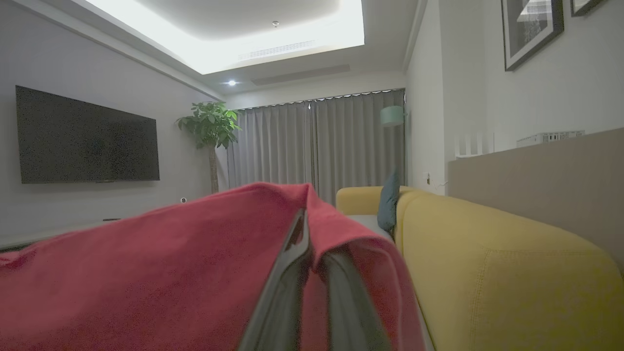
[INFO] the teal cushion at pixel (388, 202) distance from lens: 72 in
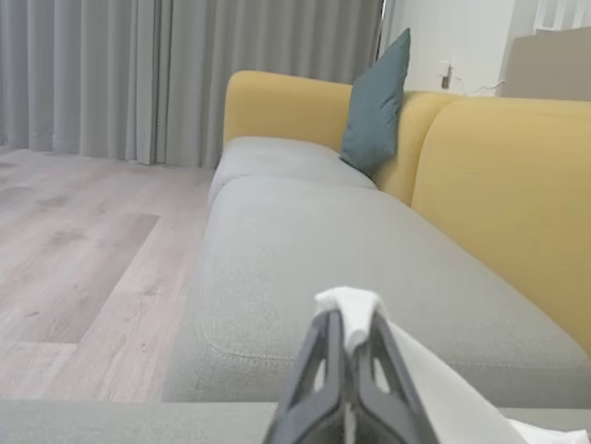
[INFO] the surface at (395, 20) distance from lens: 132 in
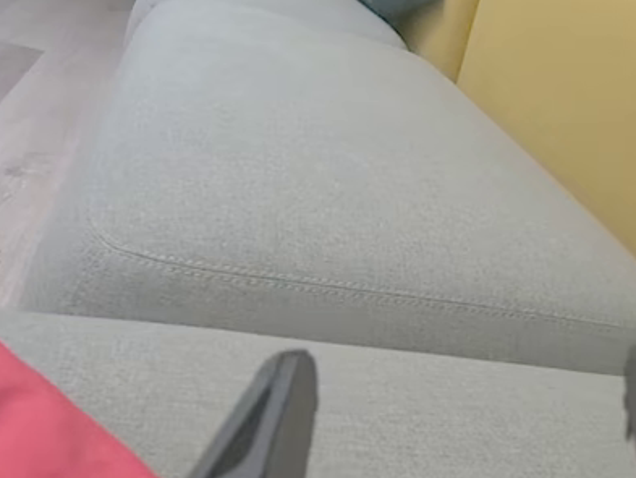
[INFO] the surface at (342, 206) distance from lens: 27 in
